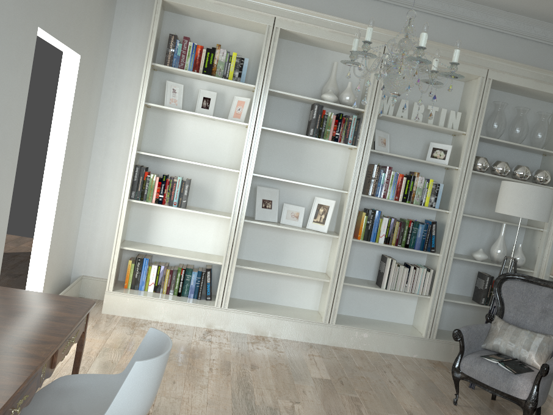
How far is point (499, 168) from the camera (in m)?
5.022
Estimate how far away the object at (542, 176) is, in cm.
516.6
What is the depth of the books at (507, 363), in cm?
391.6
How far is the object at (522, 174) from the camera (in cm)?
512.9
